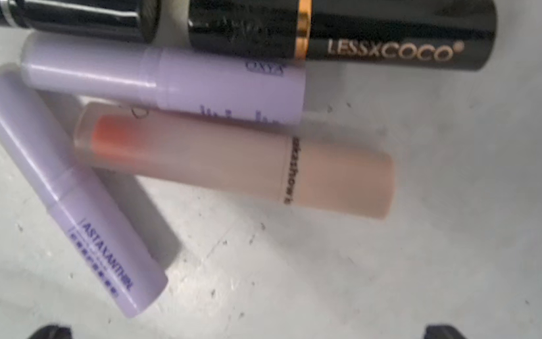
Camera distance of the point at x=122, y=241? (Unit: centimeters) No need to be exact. Roughly 14 cm from the viewpoint.
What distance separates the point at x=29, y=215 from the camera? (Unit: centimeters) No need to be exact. The depth is 15 cm.
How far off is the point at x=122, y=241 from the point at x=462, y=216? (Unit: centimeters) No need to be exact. 11 cm
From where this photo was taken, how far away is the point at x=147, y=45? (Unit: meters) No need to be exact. I'd say 0.12 m.
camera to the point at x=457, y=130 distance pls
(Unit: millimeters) 138 mm from the camera.
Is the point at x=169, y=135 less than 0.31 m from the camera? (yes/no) yes
